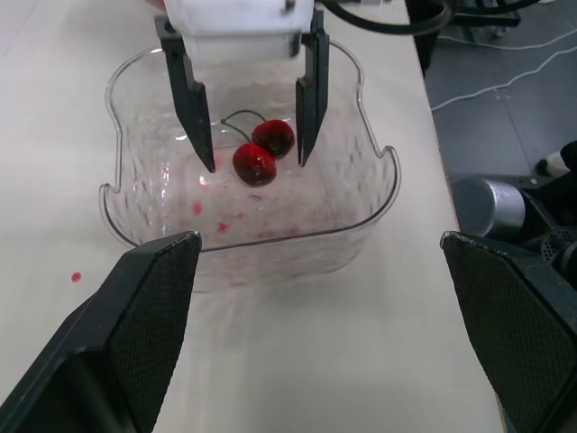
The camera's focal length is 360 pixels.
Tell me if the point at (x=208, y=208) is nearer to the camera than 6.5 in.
No

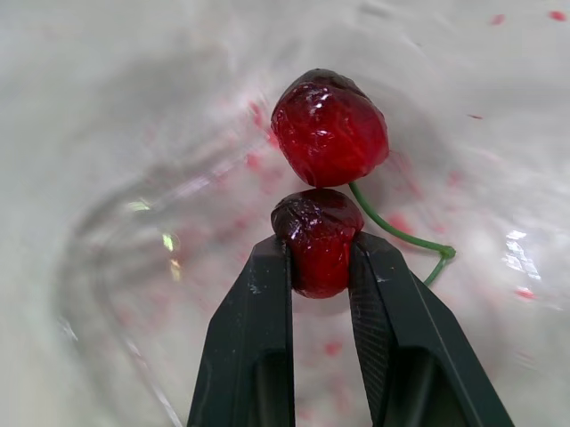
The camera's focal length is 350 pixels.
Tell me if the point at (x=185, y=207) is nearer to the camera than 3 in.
No

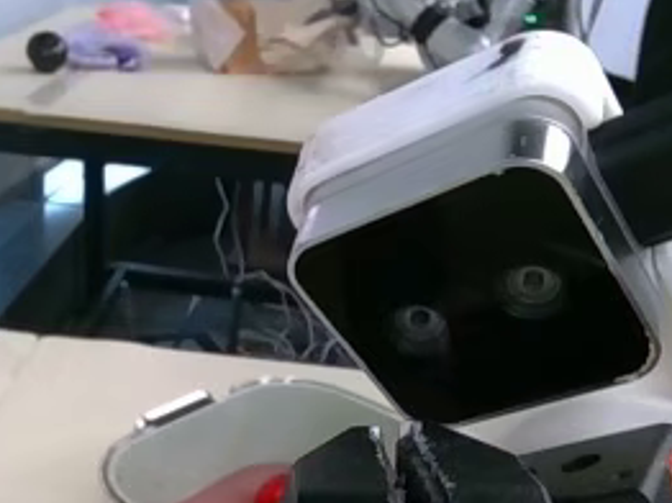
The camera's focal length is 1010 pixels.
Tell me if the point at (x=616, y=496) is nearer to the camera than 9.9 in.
Yes

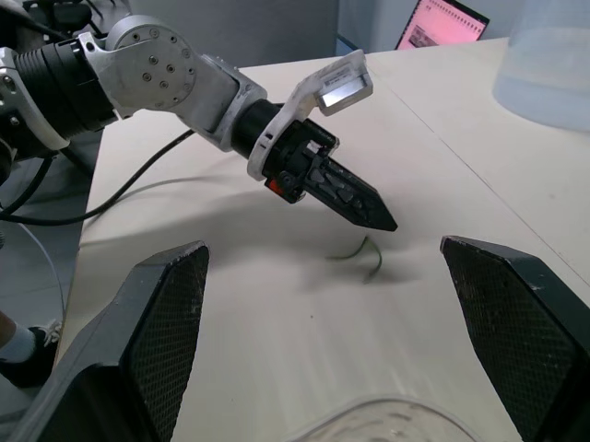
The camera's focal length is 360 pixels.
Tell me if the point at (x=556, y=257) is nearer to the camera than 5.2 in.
No

